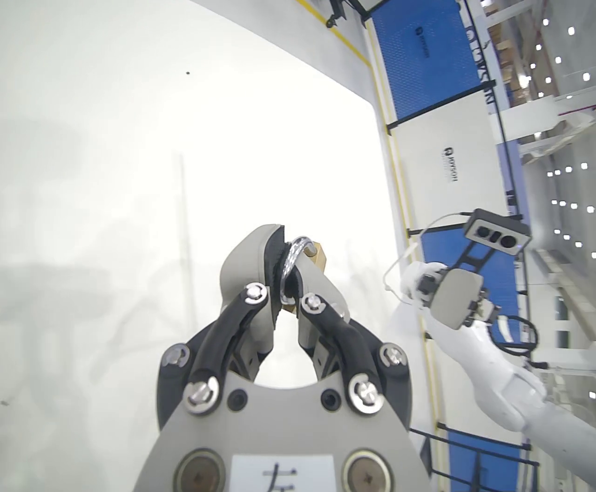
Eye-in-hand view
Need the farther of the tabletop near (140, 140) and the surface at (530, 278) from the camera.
It's the surface at (530, 278).
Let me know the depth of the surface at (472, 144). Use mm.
Around 2195mm.
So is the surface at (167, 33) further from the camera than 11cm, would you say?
Yes
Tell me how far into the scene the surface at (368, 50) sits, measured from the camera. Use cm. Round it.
The surface at (368, 50) sits about 256cm away.
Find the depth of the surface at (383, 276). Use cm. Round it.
About 58cm.
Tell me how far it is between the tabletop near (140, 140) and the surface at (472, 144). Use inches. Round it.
Approximately 119in.
